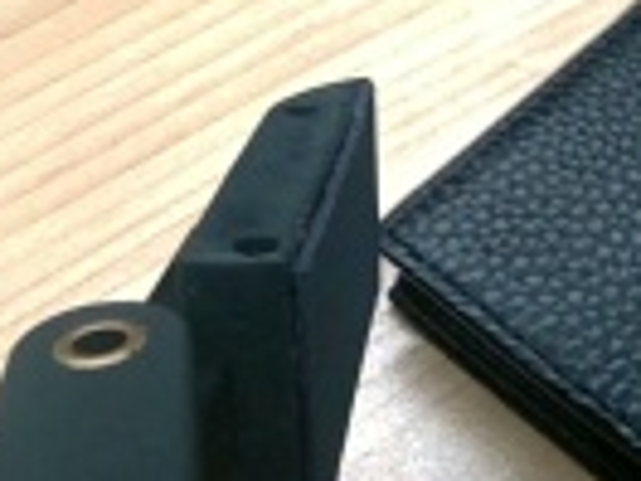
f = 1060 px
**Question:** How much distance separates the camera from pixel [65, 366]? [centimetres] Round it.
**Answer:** Roughly 7 cm.

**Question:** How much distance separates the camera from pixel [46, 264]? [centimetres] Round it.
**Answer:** Roughly 17 cm.

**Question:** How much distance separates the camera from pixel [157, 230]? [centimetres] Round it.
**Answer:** Roughly 17 cm.

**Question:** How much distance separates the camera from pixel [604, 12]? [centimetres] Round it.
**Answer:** Roughly 18 cm.

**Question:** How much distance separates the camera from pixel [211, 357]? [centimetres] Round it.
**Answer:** Roughly 8 cm.

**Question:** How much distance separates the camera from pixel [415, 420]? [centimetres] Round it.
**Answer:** Roughly 15 cm.

